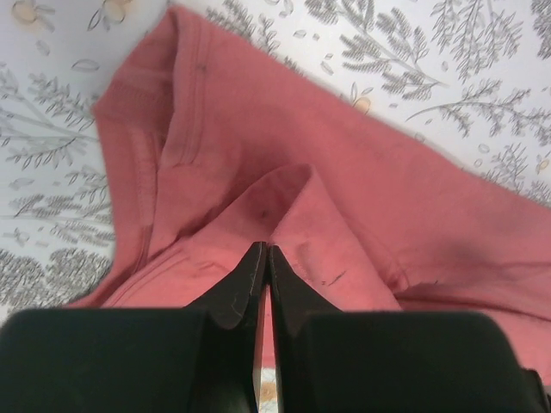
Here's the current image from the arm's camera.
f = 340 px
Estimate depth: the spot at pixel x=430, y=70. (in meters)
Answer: 0.198 m
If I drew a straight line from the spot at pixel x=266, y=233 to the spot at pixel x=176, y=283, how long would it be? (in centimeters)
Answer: 7.4 cm
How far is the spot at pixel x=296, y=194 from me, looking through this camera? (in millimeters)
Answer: 205 mm
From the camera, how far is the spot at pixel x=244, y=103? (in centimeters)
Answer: 17.9 cm
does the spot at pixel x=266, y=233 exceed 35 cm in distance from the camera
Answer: No
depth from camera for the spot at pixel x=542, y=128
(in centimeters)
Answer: 23.9 cm
